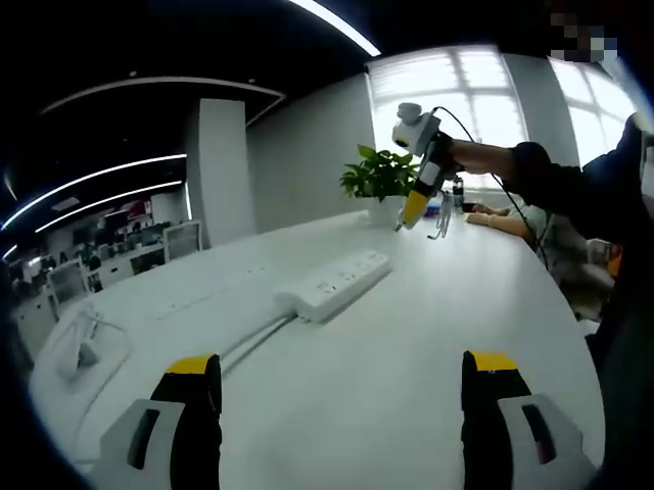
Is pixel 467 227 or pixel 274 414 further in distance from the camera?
pixel 467 227

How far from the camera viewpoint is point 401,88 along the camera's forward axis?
1.907 metres

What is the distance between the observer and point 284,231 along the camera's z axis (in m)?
1.031

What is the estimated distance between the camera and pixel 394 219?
36.20 inches

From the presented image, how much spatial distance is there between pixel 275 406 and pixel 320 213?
286.1cm

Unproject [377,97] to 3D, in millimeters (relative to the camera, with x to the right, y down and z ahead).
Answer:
(511, -1972, 2117)

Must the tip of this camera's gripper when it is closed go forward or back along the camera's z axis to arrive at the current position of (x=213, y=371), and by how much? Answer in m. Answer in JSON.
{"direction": "back", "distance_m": 0.045}

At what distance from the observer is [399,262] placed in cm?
42.8

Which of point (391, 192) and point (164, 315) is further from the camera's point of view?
point (391, 192)

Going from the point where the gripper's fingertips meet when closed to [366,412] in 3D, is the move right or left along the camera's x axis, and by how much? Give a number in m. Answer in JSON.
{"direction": "right", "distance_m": 0.024}

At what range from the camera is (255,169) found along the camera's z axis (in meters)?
3.392

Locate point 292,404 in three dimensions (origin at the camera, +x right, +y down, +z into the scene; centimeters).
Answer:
(-3.4, 11.5, 13.7)

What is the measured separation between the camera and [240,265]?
0.530 meters

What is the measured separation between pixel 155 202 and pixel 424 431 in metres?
6.320

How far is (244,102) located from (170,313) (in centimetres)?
372.7

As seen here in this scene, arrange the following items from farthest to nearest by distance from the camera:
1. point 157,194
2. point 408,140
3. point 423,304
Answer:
1. point 157,194
2. point 408,140
3. point 423,304

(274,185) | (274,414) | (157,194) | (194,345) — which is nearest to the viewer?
(274,414)

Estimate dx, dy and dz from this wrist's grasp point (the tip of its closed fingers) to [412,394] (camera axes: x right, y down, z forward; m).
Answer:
(0.061, 0.056, 0.010)

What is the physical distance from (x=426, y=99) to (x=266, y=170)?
264.7 centimetres

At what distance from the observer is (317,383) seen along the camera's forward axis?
160 millimetres

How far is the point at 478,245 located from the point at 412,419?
0.506 metres

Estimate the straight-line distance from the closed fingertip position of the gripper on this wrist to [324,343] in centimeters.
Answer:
9.8

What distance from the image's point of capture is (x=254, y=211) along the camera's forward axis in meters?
3.251

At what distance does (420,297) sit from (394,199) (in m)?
0.685

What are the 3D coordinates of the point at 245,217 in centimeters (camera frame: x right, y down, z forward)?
(-133.2, -56.3, 294.9)

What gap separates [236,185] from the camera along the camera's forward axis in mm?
2766

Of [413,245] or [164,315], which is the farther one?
[413,245]
